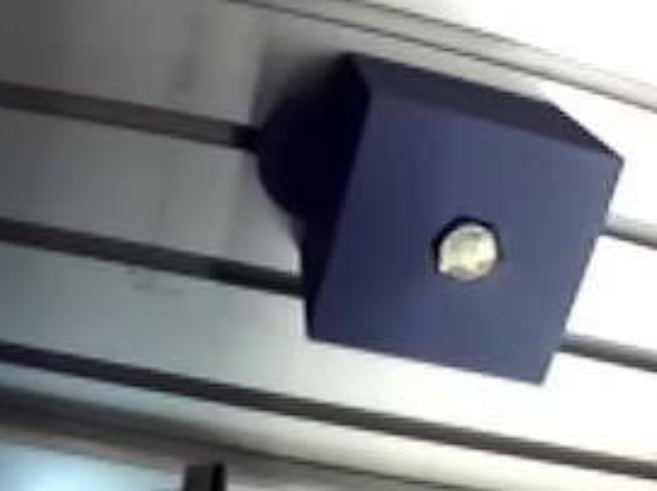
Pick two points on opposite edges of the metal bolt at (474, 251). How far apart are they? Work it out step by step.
Physical span ≈ 1.8 cm
Edge pixels: (436, 251), (500, 251)
Span in pixels = 500 − 436 = 64 px
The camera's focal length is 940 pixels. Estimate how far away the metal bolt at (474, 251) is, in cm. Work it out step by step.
Depth = focal length × physical span / span in pixels = 940 × 1.8 / 64 = 26.4 cm
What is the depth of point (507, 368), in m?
0.273
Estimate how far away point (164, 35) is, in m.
0.292
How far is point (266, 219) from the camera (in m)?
0.325
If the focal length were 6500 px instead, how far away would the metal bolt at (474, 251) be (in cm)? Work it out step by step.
Depth = focal length × physical span / span in pixels = 6500 × 1.8 / 64 = 182.8 cm
